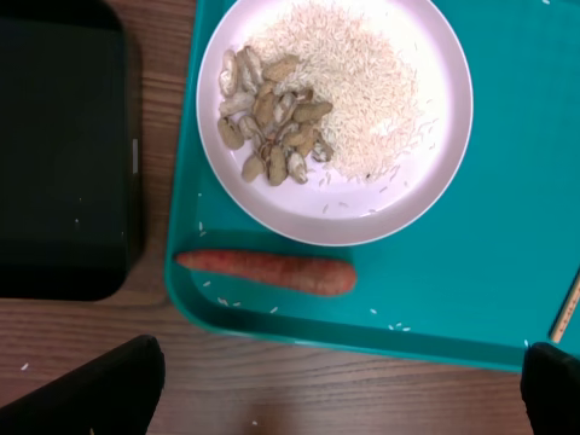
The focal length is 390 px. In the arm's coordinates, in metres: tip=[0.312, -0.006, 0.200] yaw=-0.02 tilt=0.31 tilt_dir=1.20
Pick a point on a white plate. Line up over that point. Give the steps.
White plate: pixel (344, 213)
Spot straight below the gripper: (313, 219)
Gap right in the image ~ 0.023 m
Gap up in the image ~ 0.004 m
Image right, in the arm's axes = (cos(yaw), sin(yaw)) = (cos(-0.02), sin(-0.02)) = (1.000, -0.020)
Image up, in the arm's axes = (-sin(yaw), cos(yaw)) = (0.020, 1.000)
Move = gap right * image right + gap up * image up = 0.023 * (1.000, -0.020) + 0.004 * (0.020, 1.000) = (0.023, 0.004) m
New position = tip + move = (0.312, -0.006) + (0.023, 0.004) = (0.335, -0.002) m
Distance to move = sqrt(0.023**2 + 0.004**2) = 0.023 m
Lined up before moving (within 0.02 m)? 0.023 >= 0.02, so no
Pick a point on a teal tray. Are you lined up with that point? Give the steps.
Teal tray: pixel (465, 278)
Spot straight below the gripper: (313, 219)
Gap right in the image ~ 0.123 m
Gap up in the image ~ -0.050 m
Image right, in the arm's axes = (cos(yaw), sin(yaw)) = (cos(-0.02), sin(-0.02)) = (1.000, -0.020)
Image up, in the arm's axes = (-sin(yaw), cos(yaw)) = (0.020, 1.000)
Move = gap right * image right + gap up * image up = 0.123 * (1.000, -0.020) + (-0.050) * (0.020, 1.000) = (0.122, -0.052) m
New position = tip + move = (0.312, -0.006) + (0.122, -0.052) = (0.434, -0.058) m
Distance to move = sqrt(0.122**2 + (-0.052)**2) = 0.133 m
Lined up (within 0.02 m)? 0.133 >= 0.02, so no
